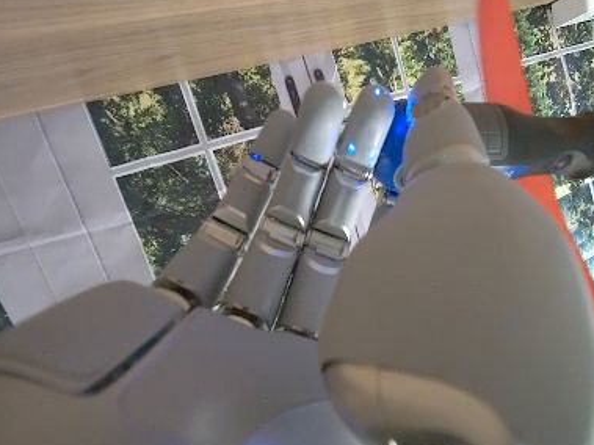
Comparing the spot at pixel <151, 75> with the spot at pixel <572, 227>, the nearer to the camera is the spot at pixel <151, 75>.
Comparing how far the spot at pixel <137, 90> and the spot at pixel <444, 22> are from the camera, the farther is the spot at pixel <444, 22>.
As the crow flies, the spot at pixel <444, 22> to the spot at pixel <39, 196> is 621 mm.
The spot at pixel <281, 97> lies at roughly 525 mm from the camera.
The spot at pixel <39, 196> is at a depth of 461 mm.
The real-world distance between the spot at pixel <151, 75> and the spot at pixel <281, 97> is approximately 165 mm.
